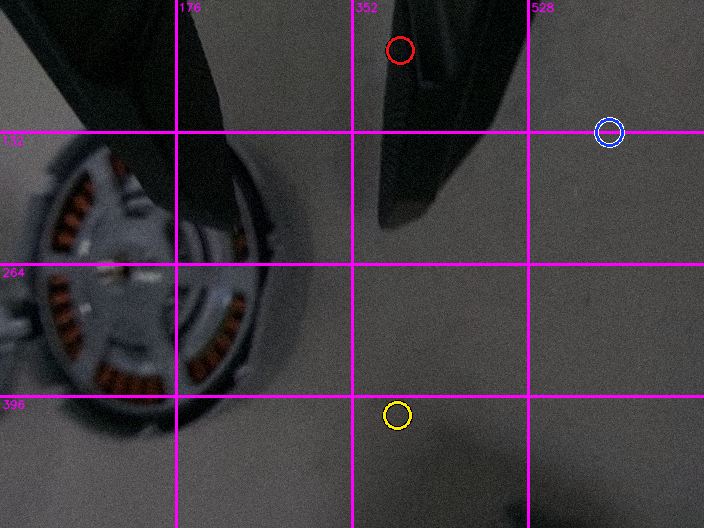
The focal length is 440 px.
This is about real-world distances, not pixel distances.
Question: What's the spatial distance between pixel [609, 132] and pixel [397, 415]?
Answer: Approx. 10.0 cm

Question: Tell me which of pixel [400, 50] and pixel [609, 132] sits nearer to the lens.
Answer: Pixel [400, 50]

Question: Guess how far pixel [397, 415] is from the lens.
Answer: Approx. 13.0 cm

